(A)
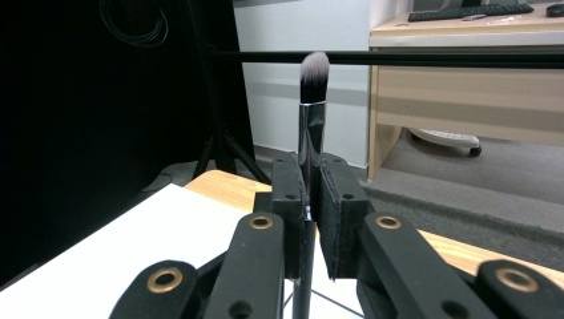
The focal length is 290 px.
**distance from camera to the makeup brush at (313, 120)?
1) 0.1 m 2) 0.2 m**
1)

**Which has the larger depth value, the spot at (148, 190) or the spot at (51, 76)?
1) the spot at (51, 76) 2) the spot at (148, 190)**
2)

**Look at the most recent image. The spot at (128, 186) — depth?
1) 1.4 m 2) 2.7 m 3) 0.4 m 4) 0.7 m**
1)

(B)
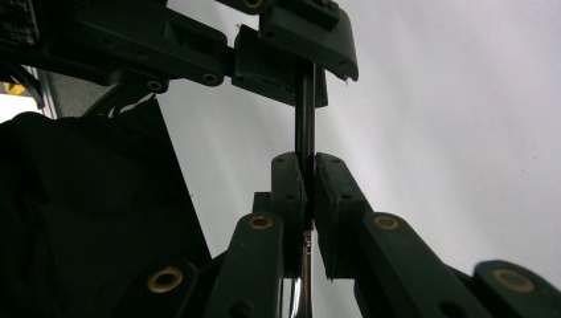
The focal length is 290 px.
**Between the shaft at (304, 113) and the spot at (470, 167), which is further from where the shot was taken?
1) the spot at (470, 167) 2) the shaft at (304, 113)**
1)

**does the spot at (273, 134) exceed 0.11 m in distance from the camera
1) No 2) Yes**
2)

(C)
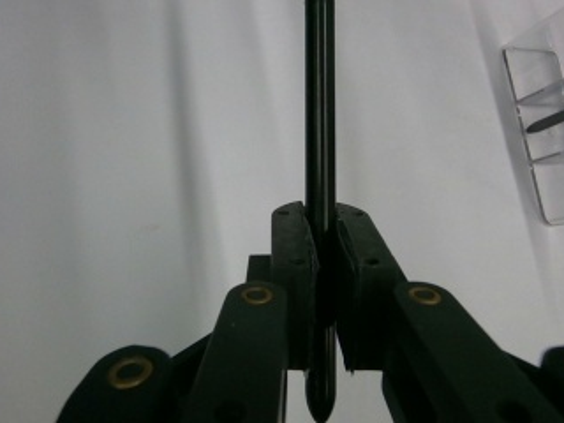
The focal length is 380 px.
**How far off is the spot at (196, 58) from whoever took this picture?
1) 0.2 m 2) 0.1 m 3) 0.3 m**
1)

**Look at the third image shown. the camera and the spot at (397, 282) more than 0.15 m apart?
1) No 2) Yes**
1)

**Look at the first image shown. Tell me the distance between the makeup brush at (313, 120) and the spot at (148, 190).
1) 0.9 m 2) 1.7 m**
2)

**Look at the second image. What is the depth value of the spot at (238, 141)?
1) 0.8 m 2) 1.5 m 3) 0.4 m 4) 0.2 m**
4)

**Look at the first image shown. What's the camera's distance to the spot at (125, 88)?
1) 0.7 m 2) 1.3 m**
2)

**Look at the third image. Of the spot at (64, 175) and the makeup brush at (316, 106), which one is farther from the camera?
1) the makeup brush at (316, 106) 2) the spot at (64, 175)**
2)

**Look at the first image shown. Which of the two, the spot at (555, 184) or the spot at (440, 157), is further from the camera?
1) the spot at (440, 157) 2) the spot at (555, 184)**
1)

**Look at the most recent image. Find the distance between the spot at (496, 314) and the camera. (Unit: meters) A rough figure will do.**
0.2 m

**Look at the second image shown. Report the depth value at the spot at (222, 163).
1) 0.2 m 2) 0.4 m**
1)

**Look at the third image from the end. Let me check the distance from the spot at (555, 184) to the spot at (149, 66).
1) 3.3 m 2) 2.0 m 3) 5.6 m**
2)

